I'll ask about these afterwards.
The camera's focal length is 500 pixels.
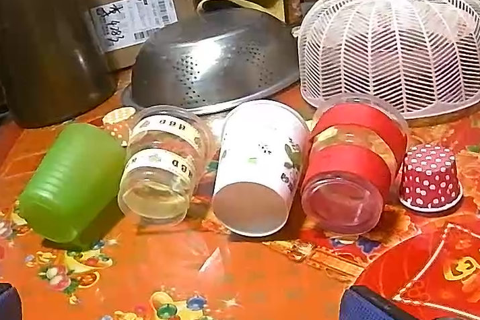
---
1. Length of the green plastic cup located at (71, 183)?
0.094 m
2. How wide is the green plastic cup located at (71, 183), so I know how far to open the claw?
0.061 m
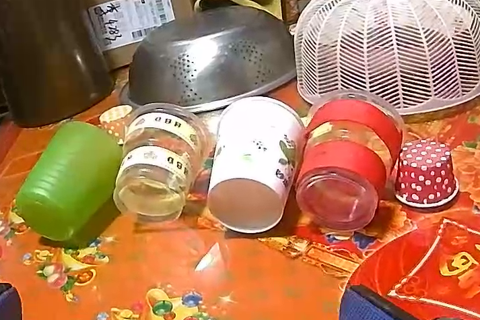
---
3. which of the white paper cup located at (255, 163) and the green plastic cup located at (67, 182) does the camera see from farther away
the green plastic cup
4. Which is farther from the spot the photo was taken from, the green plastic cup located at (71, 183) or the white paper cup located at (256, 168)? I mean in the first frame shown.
the green plastic cup
